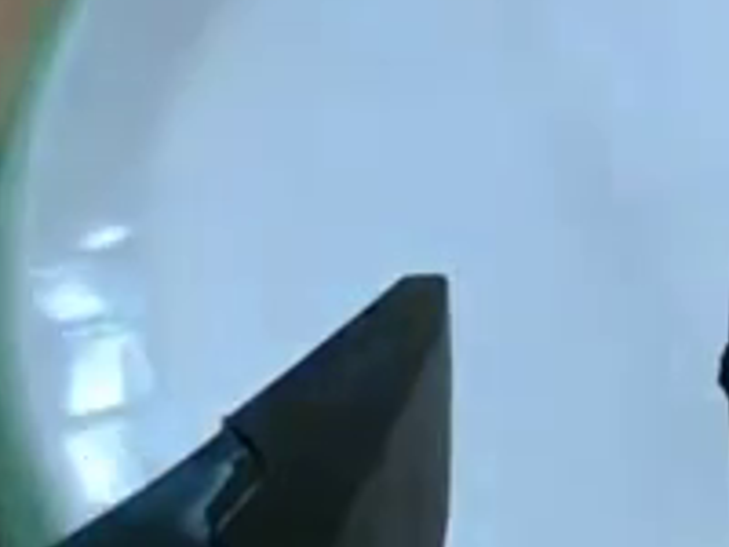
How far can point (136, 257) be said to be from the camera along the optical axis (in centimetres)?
30.7

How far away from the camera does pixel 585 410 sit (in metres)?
0.276

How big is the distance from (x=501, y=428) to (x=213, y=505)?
0.222 metres

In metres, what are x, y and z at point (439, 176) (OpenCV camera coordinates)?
(0.019, -0.024, 0.289)

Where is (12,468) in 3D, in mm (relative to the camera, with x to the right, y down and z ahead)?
(-79, 43, 288)

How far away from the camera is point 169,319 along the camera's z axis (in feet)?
1.015

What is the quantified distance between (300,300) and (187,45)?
70mm

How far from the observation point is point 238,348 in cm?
30.8

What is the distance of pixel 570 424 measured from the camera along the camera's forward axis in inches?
10.92

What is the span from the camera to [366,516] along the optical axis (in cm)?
6.8

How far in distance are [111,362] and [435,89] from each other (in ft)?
0.342

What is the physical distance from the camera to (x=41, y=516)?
0.285 metres

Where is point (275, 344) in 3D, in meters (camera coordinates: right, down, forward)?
(-0.021, 0.017, 0.304)

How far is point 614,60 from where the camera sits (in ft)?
0.886

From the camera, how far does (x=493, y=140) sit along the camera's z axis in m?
0.283

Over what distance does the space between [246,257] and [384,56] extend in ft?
0.204

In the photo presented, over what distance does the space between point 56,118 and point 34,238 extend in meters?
0.029

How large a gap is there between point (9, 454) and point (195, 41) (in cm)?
10.7
